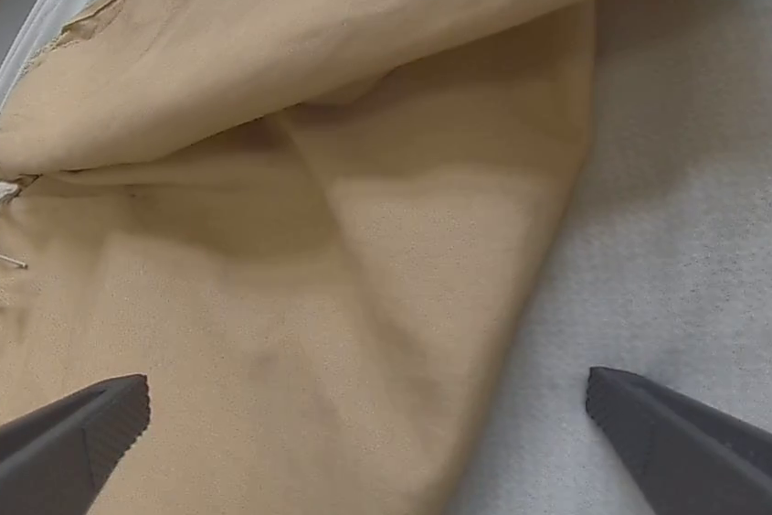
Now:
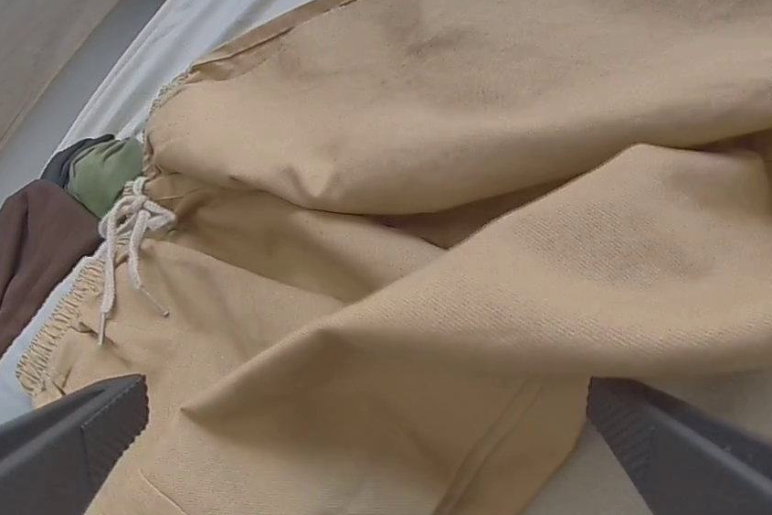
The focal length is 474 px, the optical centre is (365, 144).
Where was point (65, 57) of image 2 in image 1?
out of view
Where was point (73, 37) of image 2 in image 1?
out of view
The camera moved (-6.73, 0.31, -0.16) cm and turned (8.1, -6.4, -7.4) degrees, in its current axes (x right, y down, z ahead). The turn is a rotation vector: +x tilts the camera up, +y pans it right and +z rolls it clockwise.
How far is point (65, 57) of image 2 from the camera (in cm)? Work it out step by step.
Match in image 1: out of view, so can't triangulate
Depth by eye ≈ 88.1 cm
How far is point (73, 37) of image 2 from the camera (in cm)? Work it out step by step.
Match in image 1: out of view, so can't triangulate
Depth by eye ≈ 90.6 cm
